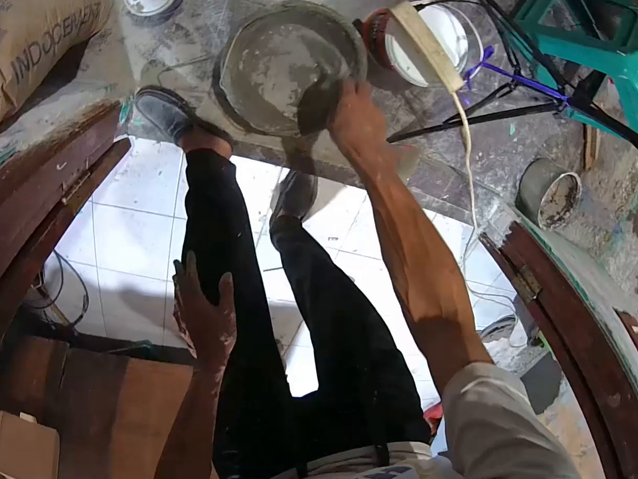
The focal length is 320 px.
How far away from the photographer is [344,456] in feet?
1.406

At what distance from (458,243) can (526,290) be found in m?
0.468

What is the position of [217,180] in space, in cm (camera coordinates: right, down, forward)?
(-21.9, -13.0, 67.2)

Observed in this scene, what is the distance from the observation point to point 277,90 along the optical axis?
2.178 feet

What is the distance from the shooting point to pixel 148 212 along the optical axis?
983mm

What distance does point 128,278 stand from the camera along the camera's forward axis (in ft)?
3.704

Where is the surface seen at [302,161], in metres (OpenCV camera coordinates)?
(-0.040, -0.209, 0.847)

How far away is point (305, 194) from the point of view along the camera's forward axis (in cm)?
100.1

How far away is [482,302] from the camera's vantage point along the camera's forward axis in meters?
1.606

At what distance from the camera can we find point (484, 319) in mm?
1713

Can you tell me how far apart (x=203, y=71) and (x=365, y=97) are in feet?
1.425

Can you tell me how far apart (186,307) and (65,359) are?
111.6cm

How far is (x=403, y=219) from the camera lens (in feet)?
1.268

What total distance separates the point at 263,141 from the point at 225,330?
0.511 metres

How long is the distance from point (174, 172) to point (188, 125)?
0.300 metres

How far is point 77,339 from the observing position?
122.2 cm

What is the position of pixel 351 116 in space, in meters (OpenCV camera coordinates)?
(0.050, -0.178, 0.446)

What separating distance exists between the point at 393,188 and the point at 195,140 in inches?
19.28
